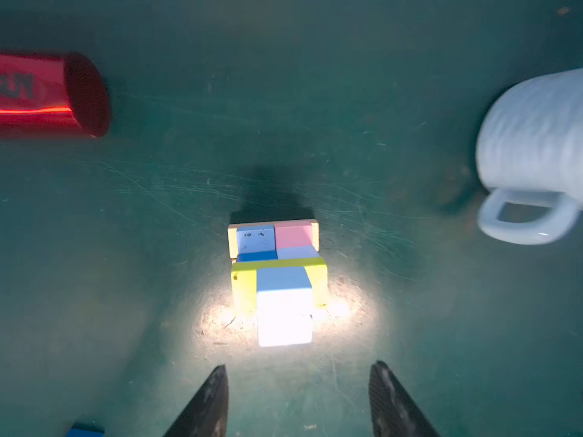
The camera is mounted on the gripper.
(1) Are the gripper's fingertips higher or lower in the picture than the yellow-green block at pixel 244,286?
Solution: lower
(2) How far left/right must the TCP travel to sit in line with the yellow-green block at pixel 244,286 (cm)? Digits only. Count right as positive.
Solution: -3
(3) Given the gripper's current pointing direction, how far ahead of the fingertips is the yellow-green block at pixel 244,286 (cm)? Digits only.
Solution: 7
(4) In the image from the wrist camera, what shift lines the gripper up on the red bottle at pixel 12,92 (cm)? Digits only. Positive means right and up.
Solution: -16, 8
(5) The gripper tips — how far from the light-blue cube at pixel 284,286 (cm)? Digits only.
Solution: 5
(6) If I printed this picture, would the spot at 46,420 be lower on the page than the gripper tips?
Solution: yes
